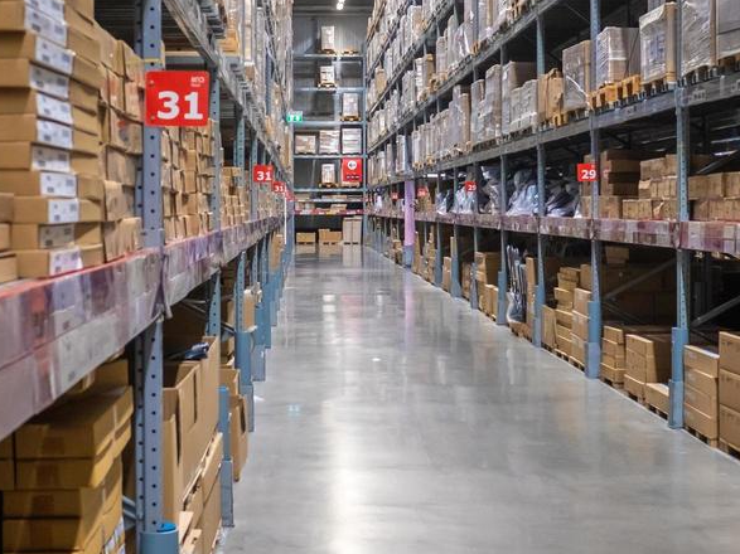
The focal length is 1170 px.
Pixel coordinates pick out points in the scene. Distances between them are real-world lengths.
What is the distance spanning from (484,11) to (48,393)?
11.7 metres

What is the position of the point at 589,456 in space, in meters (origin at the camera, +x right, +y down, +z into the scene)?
(1.24, 1.00, 6.74)

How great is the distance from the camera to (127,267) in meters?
2.61

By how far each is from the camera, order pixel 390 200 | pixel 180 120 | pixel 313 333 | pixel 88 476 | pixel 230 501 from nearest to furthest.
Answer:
pixel 88 476 → pixel 180 120 → pixel 230 501 → pixel 313 333 → pixel 390 200

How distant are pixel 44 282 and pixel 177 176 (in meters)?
1.97

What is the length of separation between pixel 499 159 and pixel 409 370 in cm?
481

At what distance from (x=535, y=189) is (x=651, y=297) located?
90.5 inches

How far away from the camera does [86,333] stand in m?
2.14

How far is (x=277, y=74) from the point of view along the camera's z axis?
14448mm

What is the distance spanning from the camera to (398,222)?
92.1 feet

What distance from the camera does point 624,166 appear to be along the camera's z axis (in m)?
9.07

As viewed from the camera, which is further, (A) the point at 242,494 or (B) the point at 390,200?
(B) the point at 390,200

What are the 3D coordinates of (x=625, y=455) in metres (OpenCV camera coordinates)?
(1.45, 1.00, 6.77)

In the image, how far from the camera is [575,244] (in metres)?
13.2

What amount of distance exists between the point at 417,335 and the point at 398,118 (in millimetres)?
10517

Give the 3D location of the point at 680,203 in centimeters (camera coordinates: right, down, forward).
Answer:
(194, -46, 729)

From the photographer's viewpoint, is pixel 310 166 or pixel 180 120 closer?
pixel 180 120

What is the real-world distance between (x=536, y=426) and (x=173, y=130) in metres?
4.34

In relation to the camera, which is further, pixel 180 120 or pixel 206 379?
pixel 206 379

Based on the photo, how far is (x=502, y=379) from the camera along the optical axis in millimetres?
9540

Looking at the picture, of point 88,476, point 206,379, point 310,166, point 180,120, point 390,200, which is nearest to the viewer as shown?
point 88,476

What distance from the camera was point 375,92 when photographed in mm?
29327

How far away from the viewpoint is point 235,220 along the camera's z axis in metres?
6.96
